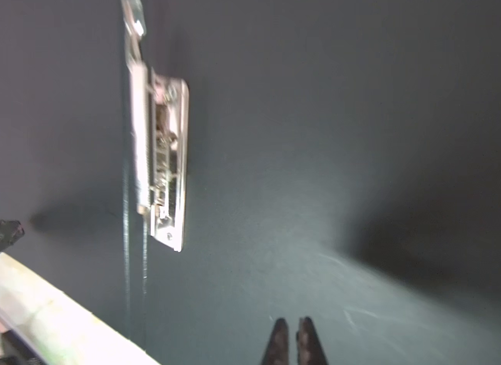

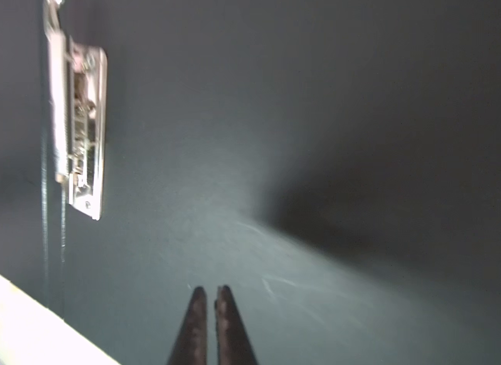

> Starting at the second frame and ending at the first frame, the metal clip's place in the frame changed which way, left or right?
right
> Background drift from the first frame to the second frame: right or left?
left
